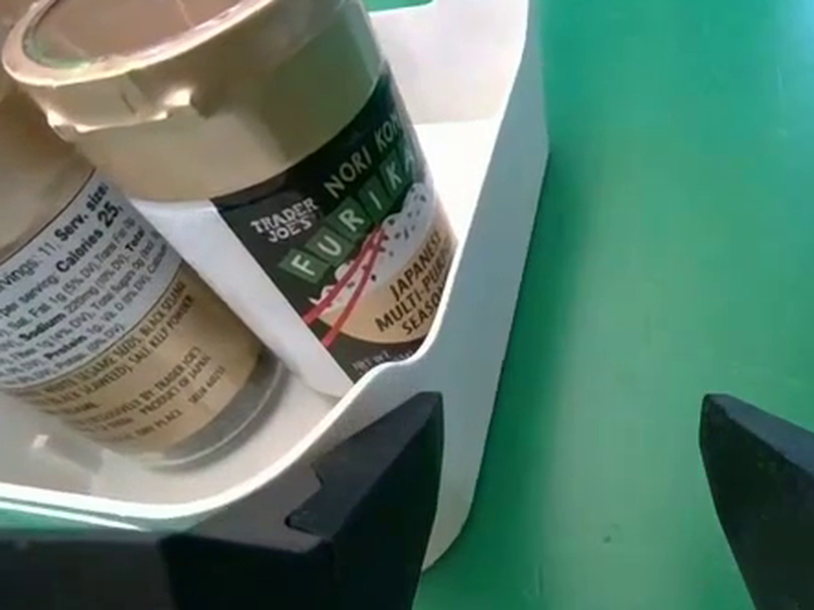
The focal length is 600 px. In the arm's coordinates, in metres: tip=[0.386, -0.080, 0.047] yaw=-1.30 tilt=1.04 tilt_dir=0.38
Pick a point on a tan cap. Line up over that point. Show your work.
Tan cap: pixel (192, 76)
Spot straight below the gripper: (579, 520)
Error right in the image ≈ -0.040 m
Error up in the image ≈ 0.024 m
Image right, in the arm's axes = (cos(yaw), sin(yaw)) = (cos(-1.30), sin(-1.30)) = (0.267, -0.964)
Image up, in the arm's axes = (-sin(yaw), cos(yaw)) = (0.964, 0.267)
Move = error right · image right + error up · image up = -0.040 · (0.267, -0.964) + 0.024 · (0.964, 0.267) = (0.012, 0.045) m
New position = tip + move = (0.386, -0.080) + (0.012, 0.045) = (0.398, -0.035) m
Distance to move = √(0.012² + 0.045²) = 0.047 m
Lined up before the move (within 0.02 m)? 0.047 ≥ 0.02, so no
